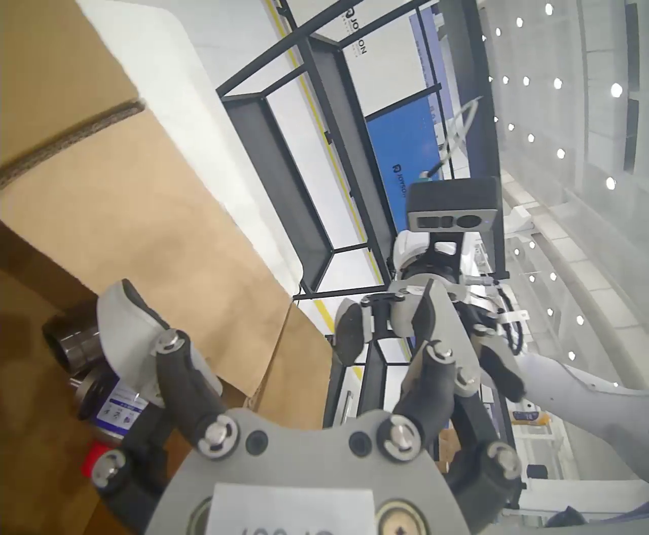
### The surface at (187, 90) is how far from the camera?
approx. 0.398 m

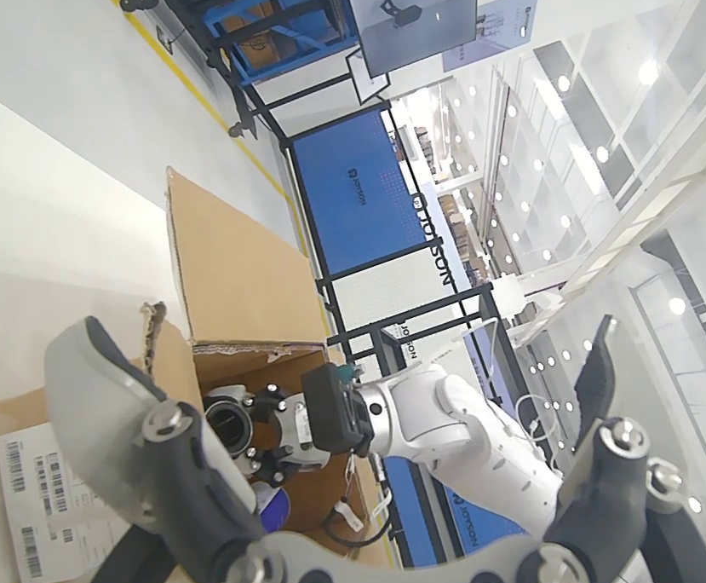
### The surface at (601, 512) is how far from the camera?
approx. 0.063 m

